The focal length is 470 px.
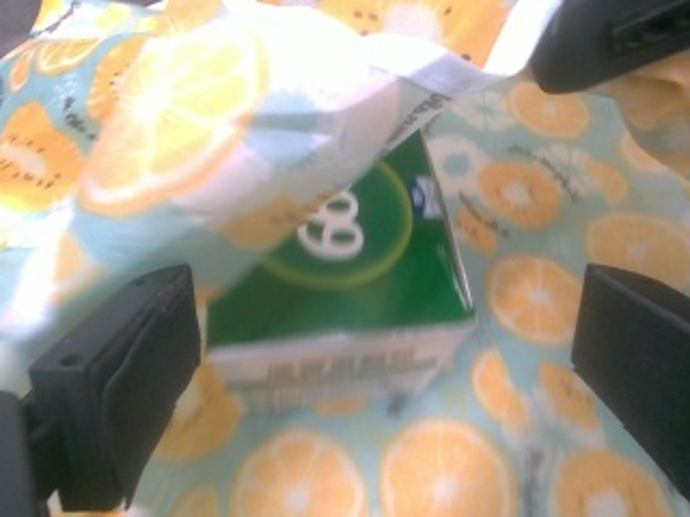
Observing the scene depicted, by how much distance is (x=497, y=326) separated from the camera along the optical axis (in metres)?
0.211

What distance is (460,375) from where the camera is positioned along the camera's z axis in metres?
0.198

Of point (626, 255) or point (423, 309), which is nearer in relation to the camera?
point (423, 309)

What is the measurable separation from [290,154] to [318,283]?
0.156 ft

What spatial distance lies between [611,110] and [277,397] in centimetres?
26.7

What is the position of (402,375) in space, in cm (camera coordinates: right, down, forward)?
(2.0, 4.2, 16.8)

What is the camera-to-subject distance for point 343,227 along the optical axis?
144 mm

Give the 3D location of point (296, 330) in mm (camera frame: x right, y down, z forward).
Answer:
(-13, 20, 128)

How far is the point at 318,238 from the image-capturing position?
14.2 centimetres

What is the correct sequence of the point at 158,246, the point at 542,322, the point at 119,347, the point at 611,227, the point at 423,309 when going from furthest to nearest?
1. the point at 611,227
2. the point at 542,322
3. the point at 423,309
4. the point at 158,246
5. the point at 119,347

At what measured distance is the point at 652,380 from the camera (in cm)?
7.3

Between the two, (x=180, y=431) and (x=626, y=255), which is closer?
(x=180, y=431)

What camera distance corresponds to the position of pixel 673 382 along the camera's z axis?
0.068 metres

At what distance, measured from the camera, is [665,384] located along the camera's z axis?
7.0 cm

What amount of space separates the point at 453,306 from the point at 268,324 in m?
0.053

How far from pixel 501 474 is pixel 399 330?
9.2 cm

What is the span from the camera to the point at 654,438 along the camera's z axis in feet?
0.239

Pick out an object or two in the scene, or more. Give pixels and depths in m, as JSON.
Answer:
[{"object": "green carton", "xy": [341, 268], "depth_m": 0.138}]
